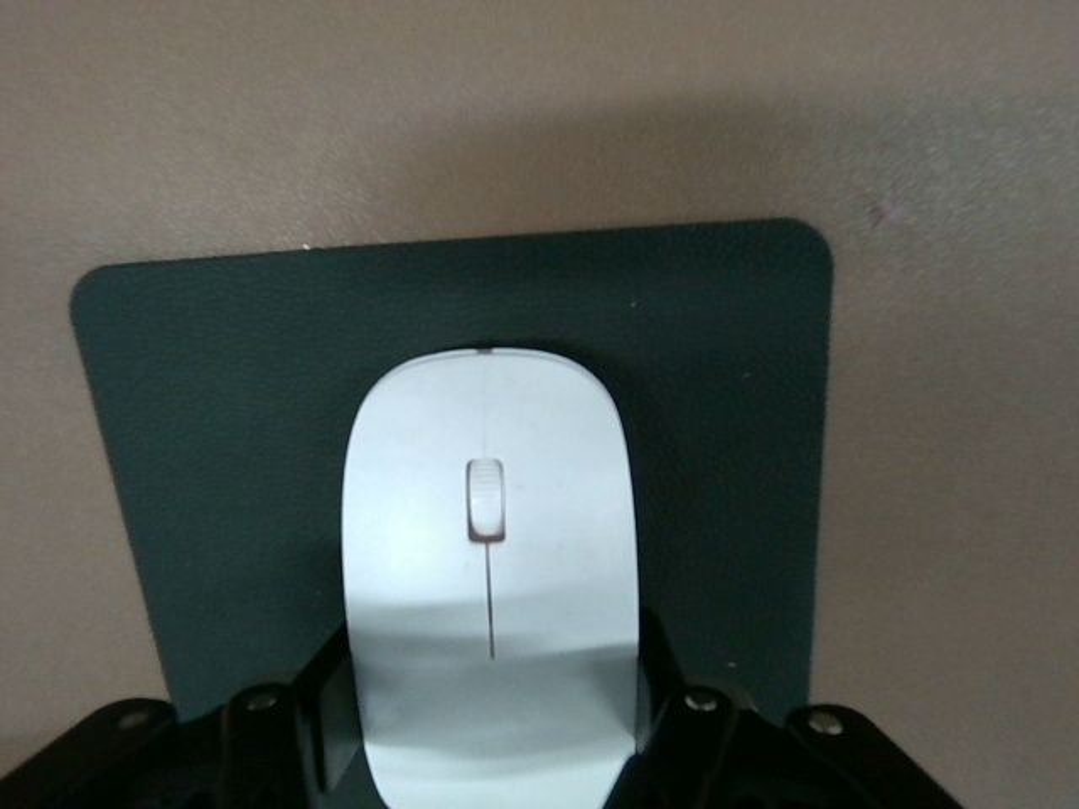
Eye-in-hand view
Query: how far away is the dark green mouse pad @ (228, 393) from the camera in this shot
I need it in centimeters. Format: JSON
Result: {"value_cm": 14.7}
